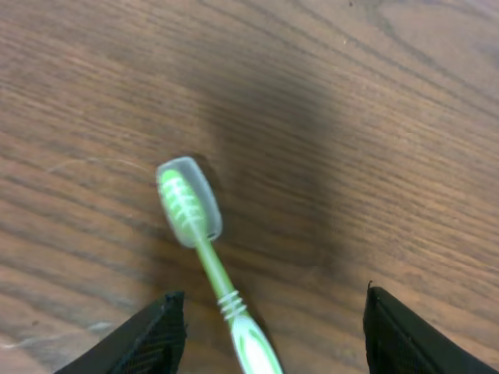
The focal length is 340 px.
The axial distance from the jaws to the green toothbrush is 46 mm.
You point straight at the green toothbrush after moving 31 mm left and 2 mm up.
